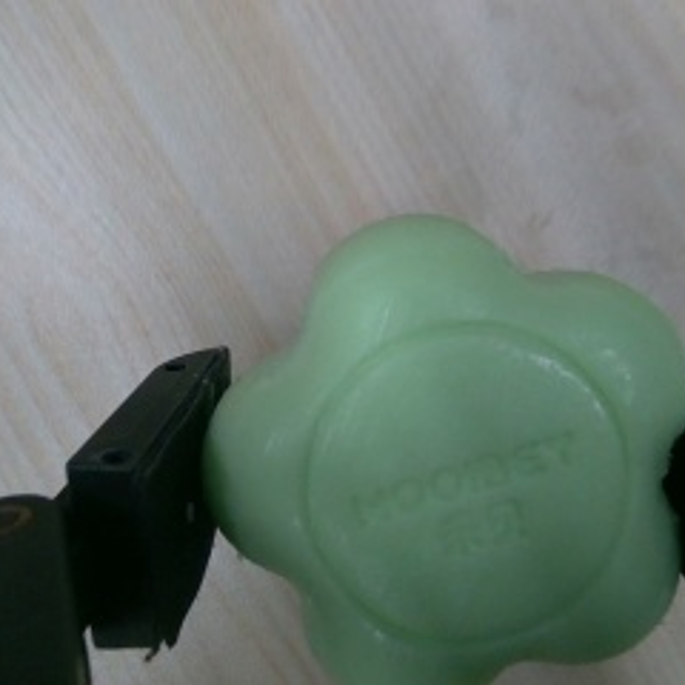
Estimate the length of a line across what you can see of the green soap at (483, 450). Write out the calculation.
Real span ≈ 5.7 cm
Endpoints: (206, 450), (669, 450)
Span in the image = 669 - 206 = 463 px
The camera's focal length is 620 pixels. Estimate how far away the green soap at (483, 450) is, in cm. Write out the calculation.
Depth = focal length × real span / span in the image = 620 × 5.7 / 463 = 7.6 cm
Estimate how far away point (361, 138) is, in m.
0.120
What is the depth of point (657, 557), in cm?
7.6
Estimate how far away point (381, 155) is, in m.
0.120
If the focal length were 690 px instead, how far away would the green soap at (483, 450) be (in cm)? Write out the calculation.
Depth = focal length × real span / span in the image = 690 × 5.7 / 463 = 8.5 cm
